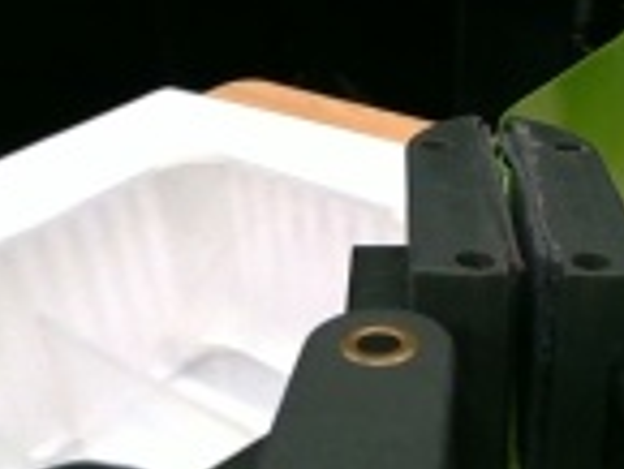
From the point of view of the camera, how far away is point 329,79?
1658 millimetres

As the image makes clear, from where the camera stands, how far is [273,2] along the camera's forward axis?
5.224 feet

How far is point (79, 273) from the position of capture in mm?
378

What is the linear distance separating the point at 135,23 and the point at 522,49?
0.652 m

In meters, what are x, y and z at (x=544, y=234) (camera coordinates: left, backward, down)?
(-0.021, -0.083, 0.000)

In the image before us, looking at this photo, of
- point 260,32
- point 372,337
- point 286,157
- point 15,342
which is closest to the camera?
point 372,337

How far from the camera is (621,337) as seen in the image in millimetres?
77

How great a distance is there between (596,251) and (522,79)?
160.8cm

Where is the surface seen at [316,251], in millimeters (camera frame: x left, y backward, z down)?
(-3, -373, 6)

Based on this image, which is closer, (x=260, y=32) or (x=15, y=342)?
(x=15, y=342)

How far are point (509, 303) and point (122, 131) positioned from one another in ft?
2.002

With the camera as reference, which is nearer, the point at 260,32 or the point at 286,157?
the point at 286,157

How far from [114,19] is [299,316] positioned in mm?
1139

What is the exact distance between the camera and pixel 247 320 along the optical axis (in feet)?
1.389

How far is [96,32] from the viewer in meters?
1.417

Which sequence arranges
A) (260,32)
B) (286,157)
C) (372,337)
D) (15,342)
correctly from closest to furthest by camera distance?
(372,337), (15,342), (286,157), (260,32)

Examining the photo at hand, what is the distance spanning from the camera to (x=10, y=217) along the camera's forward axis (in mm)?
576

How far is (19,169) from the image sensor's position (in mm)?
628

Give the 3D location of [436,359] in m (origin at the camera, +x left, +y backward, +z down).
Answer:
(-0.010, -0.071, 0.009)

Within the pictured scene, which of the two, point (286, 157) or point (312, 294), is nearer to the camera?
point (312, 294)

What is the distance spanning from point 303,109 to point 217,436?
1.316 feet

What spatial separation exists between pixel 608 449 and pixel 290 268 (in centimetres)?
31.1

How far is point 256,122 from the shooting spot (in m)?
0.658
